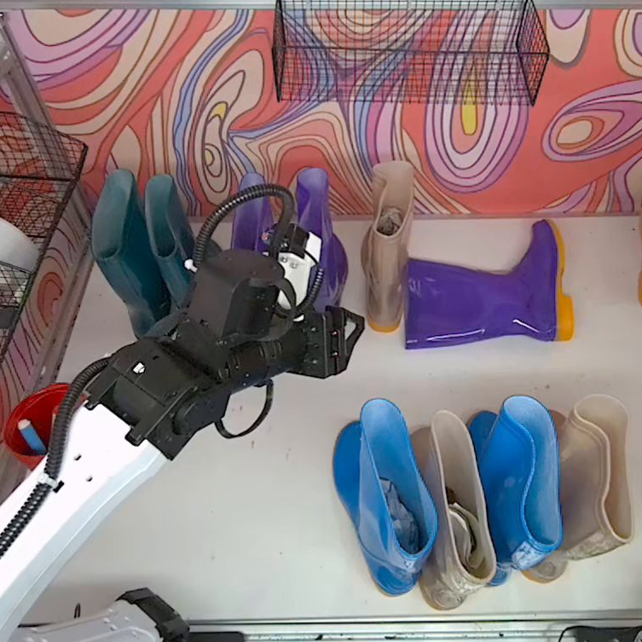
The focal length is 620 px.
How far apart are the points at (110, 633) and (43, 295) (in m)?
0.681
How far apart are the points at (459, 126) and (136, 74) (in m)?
0.556
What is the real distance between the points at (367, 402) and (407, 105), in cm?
60.7
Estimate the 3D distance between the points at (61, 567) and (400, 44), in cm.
85.7
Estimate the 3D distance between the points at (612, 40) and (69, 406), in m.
0.949
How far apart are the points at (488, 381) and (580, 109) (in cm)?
49.9
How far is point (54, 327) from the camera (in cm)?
111.2
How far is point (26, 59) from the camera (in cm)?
99.2
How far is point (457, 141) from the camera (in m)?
1.141
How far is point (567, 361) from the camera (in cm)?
101.1
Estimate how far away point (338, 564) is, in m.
0.821
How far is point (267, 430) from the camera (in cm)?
57.6
